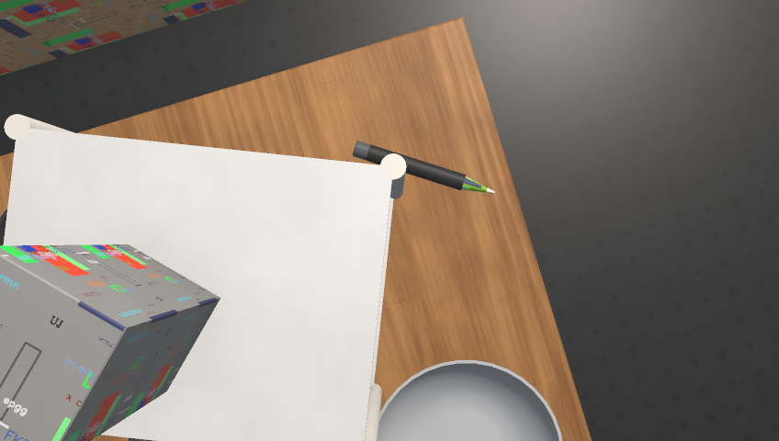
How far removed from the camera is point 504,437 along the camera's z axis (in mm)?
857

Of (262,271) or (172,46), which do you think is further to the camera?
(172,46)

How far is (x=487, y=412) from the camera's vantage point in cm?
85.7

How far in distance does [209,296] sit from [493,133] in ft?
1.295

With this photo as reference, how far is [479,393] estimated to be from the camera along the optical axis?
0.854 meters

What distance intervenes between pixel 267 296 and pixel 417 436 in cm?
33.2

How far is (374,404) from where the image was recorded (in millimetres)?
754

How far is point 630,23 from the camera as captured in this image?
60.50 inches

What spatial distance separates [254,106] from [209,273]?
1.047 feet

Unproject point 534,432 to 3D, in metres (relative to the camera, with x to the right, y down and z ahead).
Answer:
(0.140, 0.205, 0.843)

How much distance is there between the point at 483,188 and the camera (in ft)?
2.807

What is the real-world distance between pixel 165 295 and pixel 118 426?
144 millimetres

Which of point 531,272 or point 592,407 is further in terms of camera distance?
point 592,407

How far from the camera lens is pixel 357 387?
587 millimetres

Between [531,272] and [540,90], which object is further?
[540,90]

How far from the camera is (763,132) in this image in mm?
1530

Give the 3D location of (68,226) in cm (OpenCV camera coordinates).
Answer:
(-21.8, 0.4, 59.1)

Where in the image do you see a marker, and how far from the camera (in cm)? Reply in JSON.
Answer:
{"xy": [421, 168], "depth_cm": 85.2}
